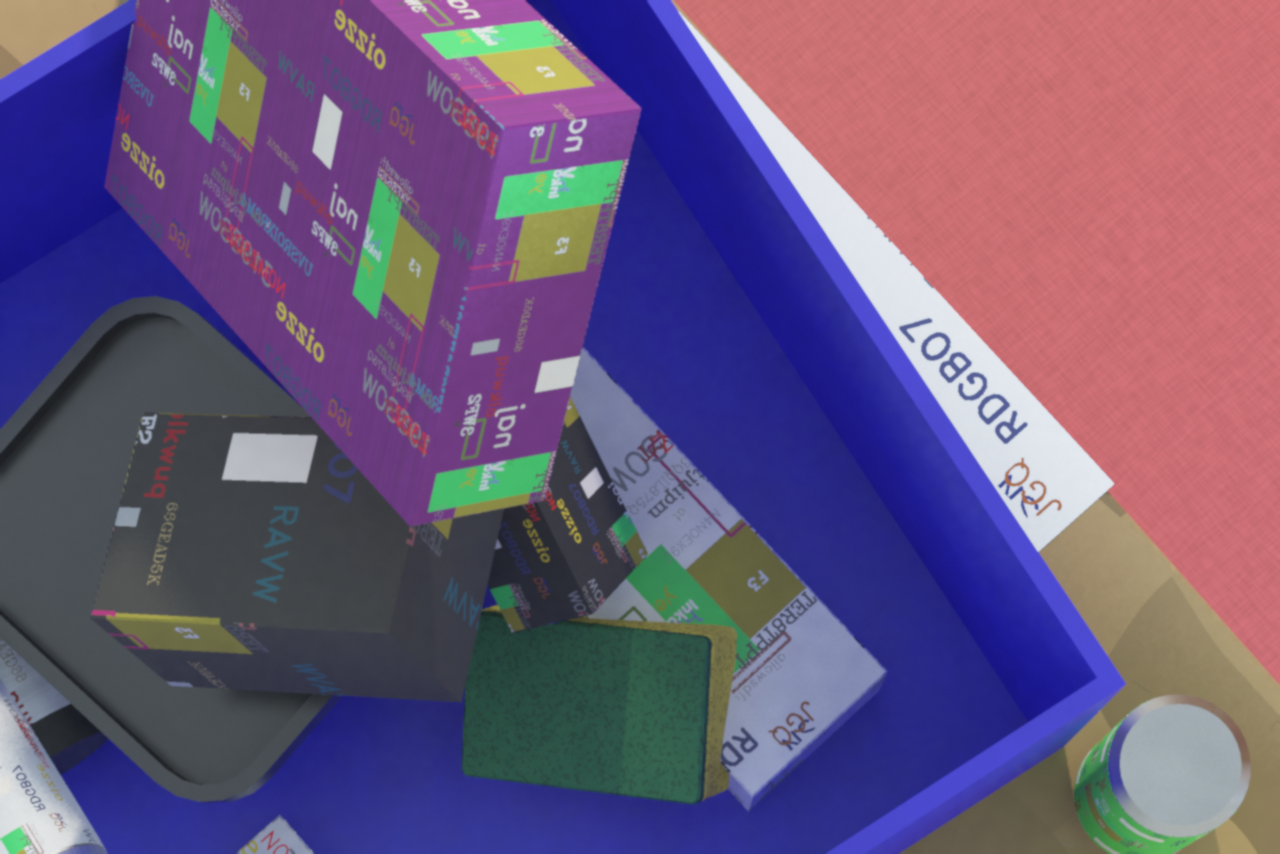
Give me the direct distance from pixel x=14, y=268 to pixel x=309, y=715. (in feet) A string stretched from pixel x=14, y=268 to pixel x=309, y=715 would measure 0.8 ft.
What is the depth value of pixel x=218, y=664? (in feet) The distance between the camera and pixel x=218, y=664 comes out to 5.1 ft.
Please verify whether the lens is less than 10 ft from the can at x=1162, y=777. yes
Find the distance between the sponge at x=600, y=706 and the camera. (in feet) The sponge at x=600, y=706 sits 5.3 ft from the camera.
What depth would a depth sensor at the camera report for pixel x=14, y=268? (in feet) Relative to the camera, pixel x=14, y=268 sits at a depth of 5.6 ft.
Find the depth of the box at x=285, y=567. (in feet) From where the picture was taken, the box at x=285, y=567 is about 5.0 ft away.
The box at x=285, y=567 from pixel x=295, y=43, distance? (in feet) A string stretched from the box at x=285, y=567 to pixel x=295, y=43 would measure 0.6 ft.
